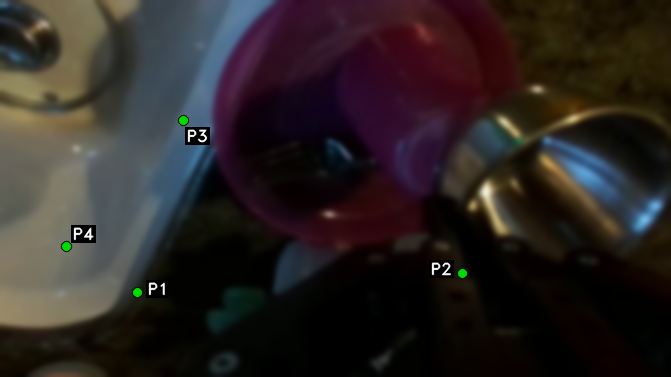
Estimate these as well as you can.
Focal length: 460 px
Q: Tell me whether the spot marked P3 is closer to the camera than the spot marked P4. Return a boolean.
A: True
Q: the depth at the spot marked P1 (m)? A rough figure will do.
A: Around 0.36 m
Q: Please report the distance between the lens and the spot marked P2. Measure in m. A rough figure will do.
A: Around 0.11 m
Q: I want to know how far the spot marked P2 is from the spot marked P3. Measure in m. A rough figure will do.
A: Around 0.26 m
